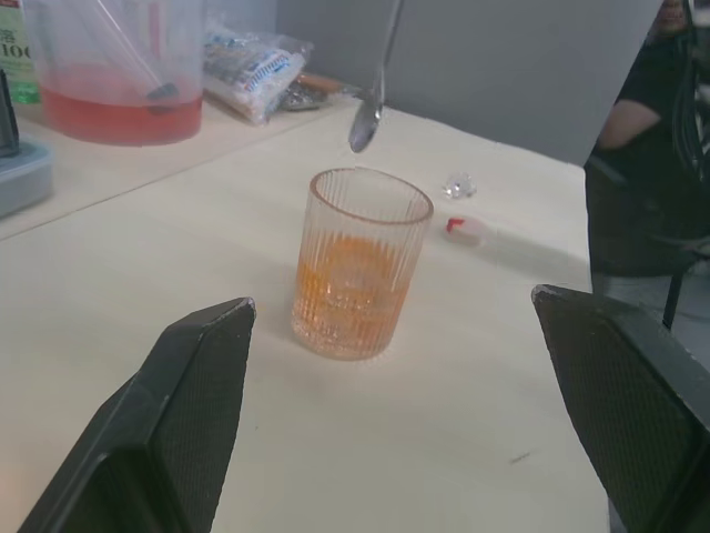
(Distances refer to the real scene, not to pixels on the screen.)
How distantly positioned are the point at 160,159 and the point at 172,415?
452mm

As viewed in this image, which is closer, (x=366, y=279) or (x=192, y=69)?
(x=366, y=279)

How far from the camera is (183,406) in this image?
6.4 cm

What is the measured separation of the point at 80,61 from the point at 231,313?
0.445 metres

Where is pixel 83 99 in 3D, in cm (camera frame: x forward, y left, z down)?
(42.6, 27.2, -16.1)

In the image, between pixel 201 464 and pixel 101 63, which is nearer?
pixel 201 464

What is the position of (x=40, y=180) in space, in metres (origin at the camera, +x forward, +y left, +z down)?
(0.325, 0.241, -0.062)

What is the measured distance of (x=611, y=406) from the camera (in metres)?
0.073

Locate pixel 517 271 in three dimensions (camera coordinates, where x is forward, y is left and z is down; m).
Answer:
(0.390, -0.143, 0.008)

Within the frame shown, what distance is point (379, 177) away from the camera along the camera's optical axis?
272 mm

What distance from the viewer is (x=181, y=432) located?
0.207 ft

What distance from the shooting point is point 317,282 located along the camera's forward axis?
25.2cm

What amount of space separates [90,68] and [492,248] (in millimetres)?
420

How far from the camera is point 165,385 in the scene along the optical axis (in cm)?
6.3

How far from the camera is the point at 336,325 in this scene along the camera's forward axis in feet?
0.843

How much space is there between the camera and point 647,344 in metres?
0.068

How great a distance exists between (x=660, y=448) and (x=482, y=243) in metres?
0.371

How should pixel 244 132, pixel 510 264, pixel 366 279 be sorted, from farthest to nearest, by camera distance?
pixel 244 132
pixel 510 264
pixel 366 279

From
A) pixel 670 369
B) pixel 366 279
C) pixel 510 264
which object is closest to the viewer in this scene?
pixel 670 369

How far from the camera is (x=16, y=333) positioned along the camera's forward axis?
9.17 inches

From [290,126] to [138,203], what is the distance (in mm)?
286

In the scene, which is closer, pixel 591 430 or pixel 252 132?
pixel 591 430

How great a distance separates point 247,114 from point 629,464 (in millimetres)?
589
